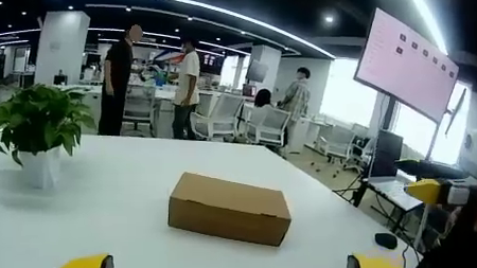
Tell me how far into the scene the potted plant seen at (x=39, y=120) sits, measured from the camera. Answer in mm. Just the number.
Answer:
426
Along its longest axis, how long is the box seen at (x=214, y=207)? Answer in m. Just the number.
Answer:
0.290
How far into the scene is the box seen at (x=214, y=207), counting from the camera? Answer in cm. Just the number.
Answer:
50.7
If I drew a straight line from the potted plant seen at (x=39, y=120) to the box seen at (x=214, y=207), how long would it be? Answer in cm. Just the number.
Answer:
51.3
